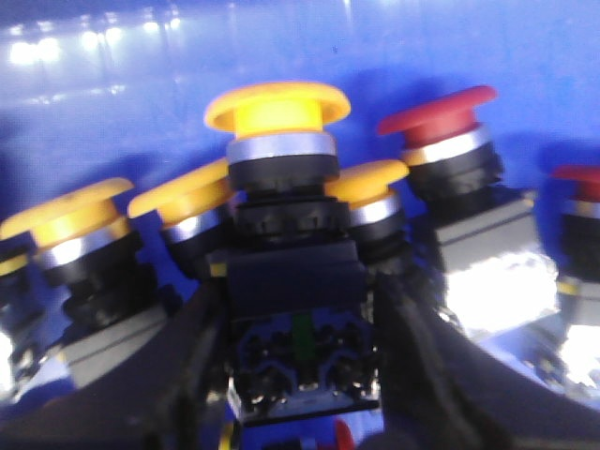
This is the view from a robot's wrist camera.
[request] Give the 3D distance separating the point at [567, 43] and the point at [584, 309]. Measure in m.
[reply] 0.095 m or so.
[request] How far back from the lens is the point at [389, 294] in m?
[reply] Depth: 0.101 m.
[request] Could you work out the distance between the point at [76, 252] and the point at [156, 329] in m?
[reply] It comes to 0.030 m.
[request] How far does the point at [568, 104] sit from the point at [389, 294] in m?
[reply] 0.119 m or so.
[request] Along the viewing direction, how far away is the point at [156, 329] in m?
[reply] Depth: 0.129 m.
